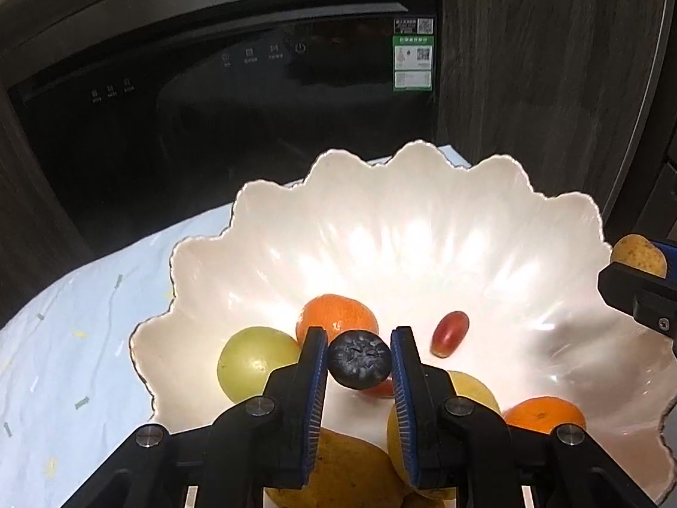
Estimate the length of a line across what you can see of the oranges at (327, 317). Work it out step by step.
Real span ~ 4.0 cm
Edges: (296, 323), (371, 310)
Apparent span = sqrt((371 - 296)**2 + (323 - 310)**2) = 76 px
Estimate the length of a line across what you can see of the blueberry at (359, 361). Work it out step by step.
Real span ~ 2.0 cm
Edges: (359, 330), (359, 391)
Apparent span = 391 - 330 = 61 px
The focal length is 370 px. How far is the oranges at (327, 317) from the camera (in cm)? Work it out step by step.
Distance = focal length * real span / apparent span = 370 * 4.0 / 76 = 19.5 cm
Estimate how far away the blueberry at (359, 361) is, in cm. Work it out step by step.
Distance = focal length * real span / apparent span = 370 * 2.0 / 61 = 12.1 cm
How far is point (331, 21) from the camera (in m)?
0.324
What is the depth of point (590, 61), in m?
0.343
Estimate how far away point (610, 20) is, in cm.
29.9
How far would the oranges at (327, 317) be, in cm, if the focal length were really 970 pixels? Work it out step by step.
Distance = focal length * real span / apparent span = 970 * 4.0 / 76 = 51.1 cm
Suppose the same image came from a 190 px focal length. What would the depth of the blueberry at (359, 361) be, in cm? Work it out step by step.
Distance = focal length * real span / apparent span = 190 * 2.0 / 61 = 6.2 cm
